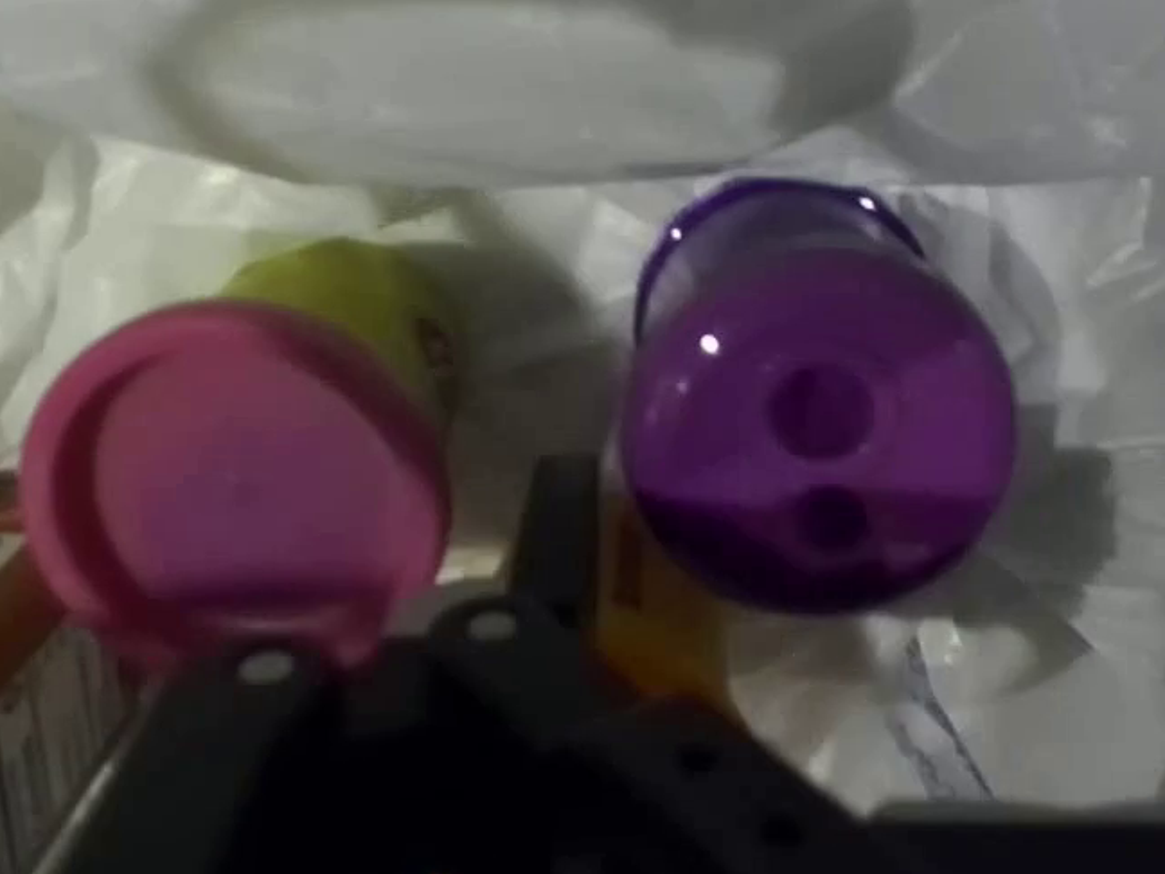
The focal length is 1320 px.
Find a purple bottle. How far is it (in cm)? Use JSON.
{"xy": [820, 400], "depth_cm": 14.6}
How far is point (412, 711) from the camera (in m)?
0.114
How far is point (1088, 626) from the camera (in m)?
0.216
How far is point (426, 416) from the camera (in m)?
0.159
